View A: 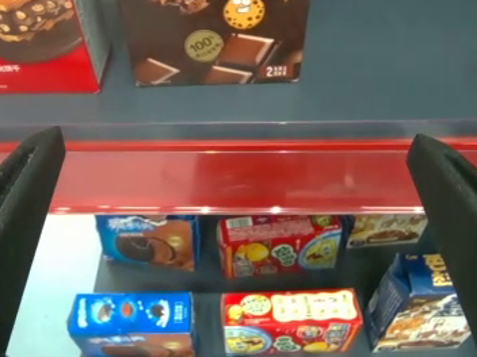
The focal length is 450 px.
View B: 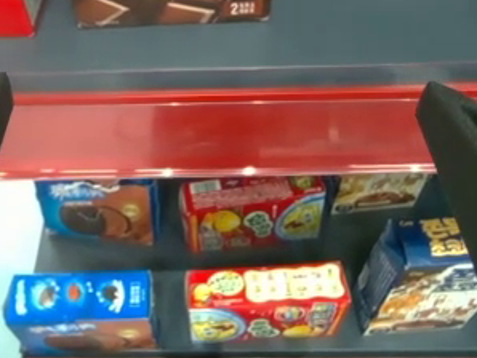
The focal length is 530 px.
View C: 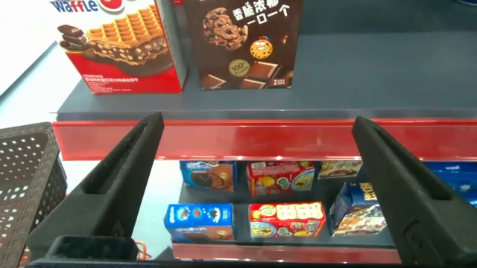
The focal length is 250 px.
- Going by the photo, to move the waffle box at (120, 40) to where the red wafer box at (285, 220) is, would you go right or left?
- right
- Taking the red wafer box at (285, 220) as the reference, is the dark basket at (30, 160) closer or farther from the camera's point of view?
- closer
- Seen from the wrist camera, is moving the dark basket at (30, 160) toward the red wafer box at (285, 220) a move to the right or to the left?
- right
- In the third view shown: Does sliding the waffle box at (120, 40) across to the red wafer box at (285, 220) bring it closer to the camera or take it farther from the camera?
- farther
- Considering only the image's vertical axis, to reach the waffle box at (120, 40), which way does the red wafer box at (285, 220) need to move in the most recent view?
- up
